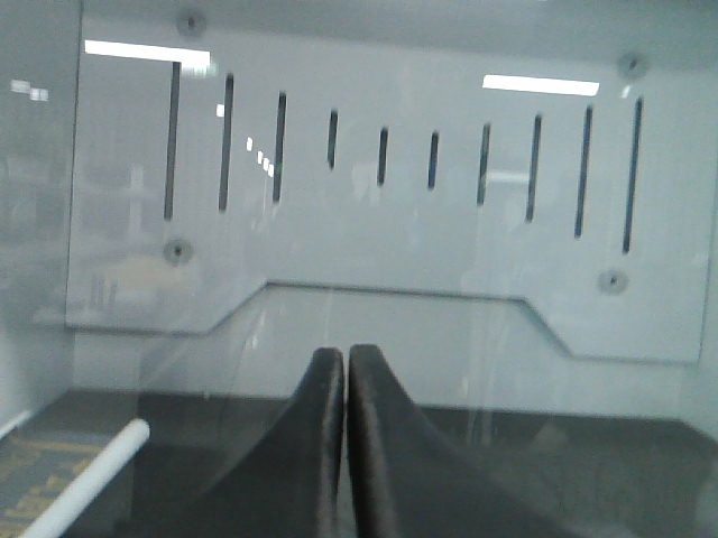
- distance from camera to the pale grey back panel at (x=381, y=223): 40 inches
- sensor-to-point (x=689, y=49) distance: 41 inches
- point (x=482, y=221) depth from viewpoint: 40 inches
- deeper object, point (x=281, y=443) vs point (x=714, y=234): point (x=714, y=234)
- point (x=185, y=215) distance from viewpoint: 41 inches
- dist point (x=185, y=215) to the pale grey back panel at (x=381, y=223): 15 inches
- less depth (point (x=425, y=99) vs point (x=417, y=503)): point (x=417, y=503)
